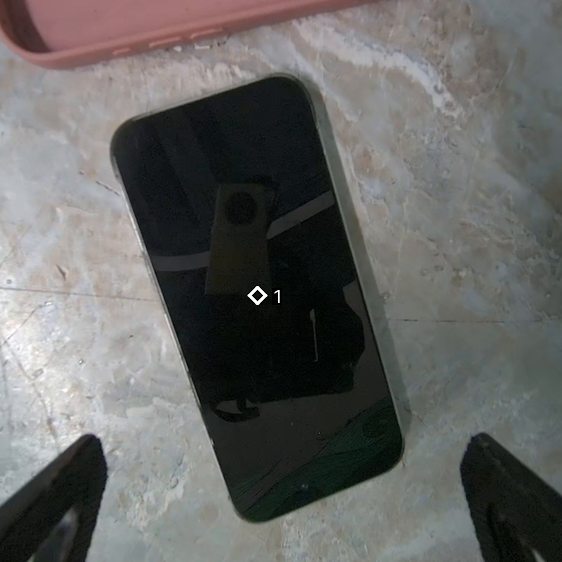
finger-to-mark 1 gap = 51 millimeters.
